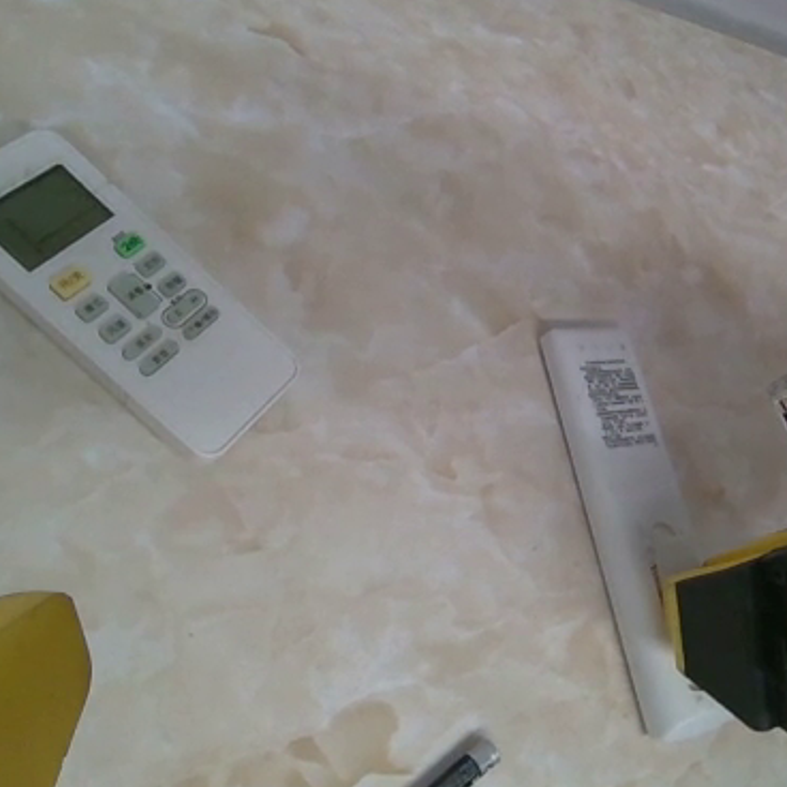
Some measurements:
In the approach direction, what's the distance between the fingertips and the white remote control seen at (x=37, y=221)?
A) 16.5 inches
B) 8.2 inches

B

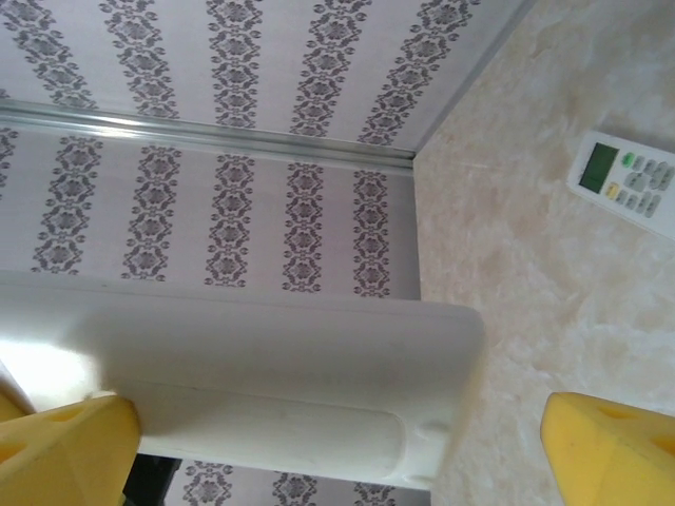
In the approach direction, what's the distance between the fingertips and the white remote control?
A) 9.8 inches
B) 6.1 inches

A

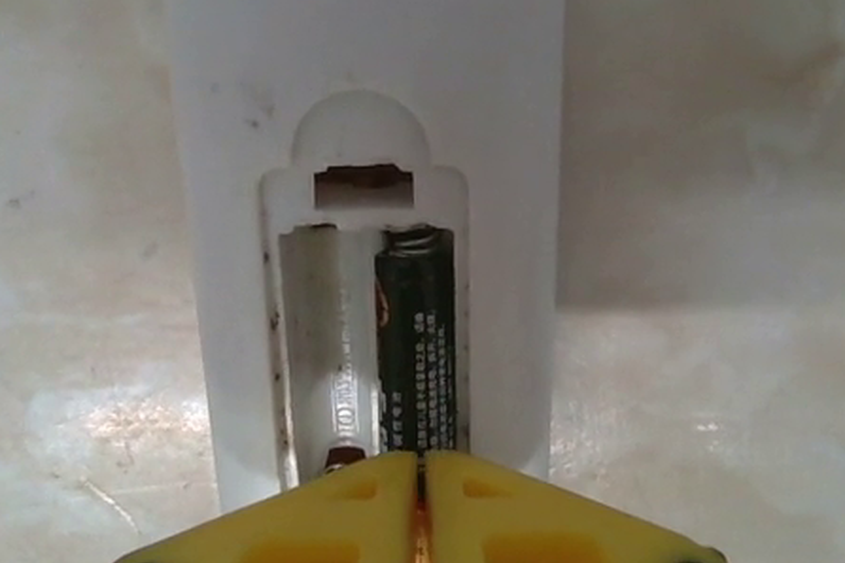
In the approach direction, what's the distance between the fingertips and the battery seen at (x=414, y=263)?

0.4 inches.

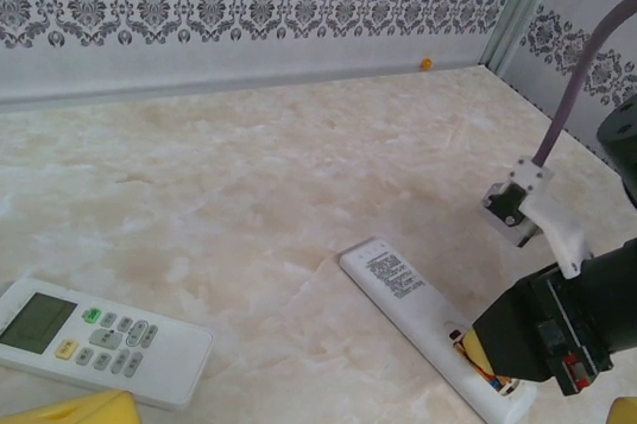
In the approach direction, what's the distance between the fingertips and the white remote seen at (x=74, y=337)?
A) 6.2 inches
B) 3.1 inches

A

